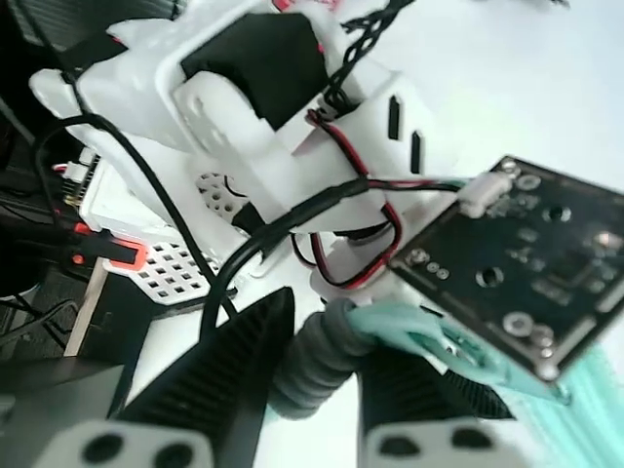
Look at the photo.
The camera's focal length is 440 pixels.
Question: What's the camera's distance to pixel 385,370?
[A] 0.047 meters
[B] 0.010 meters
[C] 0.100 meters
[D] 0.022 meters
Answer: C

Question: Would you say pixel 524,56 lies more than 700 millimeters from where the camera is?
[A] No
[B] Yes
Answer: A

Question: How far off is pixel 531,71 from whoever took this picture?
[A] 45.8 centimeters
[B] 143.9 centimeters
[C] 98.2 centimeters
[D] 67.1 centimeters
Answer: A

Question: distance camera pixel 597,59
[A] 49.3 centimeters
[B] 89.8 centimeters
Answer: A

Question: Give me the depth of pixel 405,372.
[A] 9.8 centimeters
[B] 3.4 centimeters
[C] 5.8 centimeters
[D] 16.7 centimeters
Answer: A

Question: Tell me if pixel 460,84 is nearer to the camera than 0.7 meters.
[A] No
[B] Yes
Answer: B

